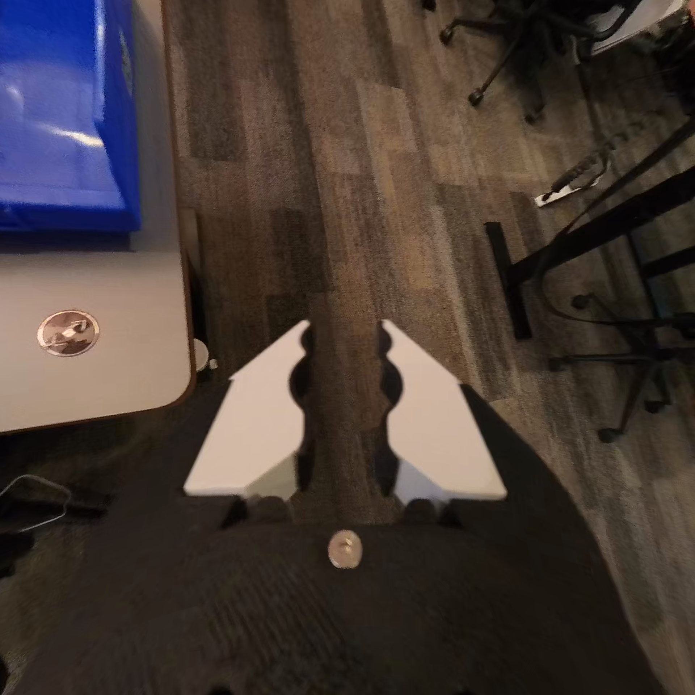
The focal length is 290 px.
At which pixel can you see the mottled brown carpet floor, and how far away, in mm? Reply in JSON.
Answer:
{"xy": [338, 188], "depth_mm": 1149}

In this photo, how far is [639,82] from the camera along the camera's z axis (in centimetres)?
213.7

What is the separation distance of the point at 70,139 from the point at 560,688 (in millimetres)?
392

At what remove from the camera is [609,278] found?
155.2 cm

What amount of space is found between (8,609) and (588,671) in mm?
1148

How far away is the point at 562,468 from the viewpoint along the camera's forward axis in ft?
3.953

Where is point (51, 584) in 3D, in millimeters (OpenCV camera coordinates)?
(-695, 558, 686)

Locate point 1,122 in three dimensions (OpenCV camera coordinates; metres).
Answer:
(-0.270, -0.176, 0.228)

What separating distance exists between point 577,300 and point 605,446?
0.680m

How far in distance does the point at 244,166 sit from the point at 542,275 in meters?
1.150

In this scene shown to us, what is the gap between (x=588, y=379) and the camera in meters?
1.350

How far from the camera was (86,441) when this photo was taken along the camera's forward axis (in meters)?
0.767

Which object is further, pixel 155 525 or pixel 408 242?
pixel 408 242

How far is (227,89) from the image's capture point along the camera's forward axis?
42.67 inches

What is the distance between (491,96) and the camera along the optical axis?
1561 millimetres

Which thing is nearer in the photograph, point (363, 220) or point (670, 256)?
point (363, 220)

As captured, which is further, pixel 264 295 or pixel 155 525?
pixel 264 295

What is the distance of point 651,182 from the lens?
183.0 cm
